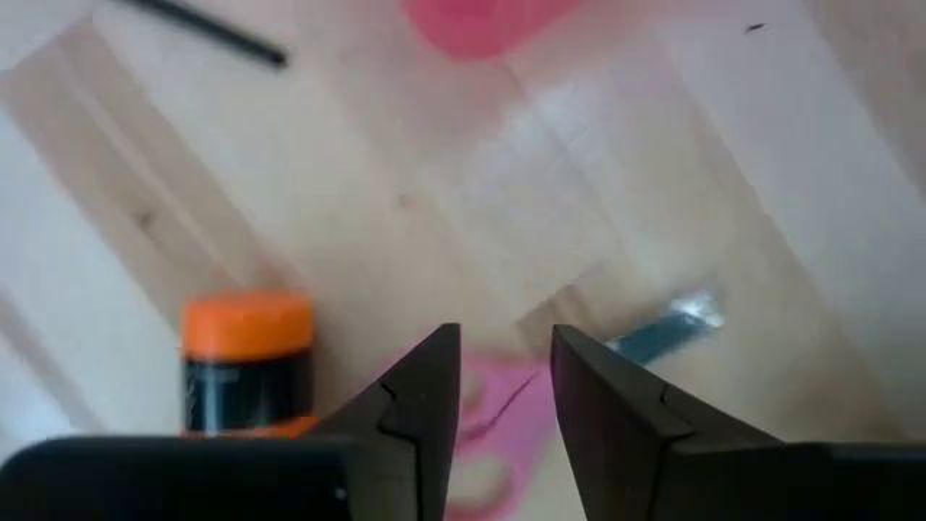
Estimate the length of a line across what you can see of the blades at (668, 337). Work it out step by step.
True span ≈ 1.2 cm
Opposite edges: (658, 318), (675, 350)
Apparent span = √((675 − 658)² + (350 − 318)²) = 36 px
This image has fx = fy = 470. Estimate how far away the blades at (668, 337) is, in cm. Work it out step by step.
Distance = focal length × true span ÷ apparent span = 470 × 1.2 ÷ 36 = 15.7 cm
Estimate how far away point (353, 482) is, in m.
0.037
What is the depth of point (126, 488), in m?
0.035
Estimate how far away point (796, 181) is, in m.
0.148
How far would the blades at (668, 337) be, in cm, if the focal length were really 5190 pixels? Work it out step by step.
Distance = focal length × true span ÷ apparent span = 5190 × 1.2 ÷ 36 = 173.0 cm
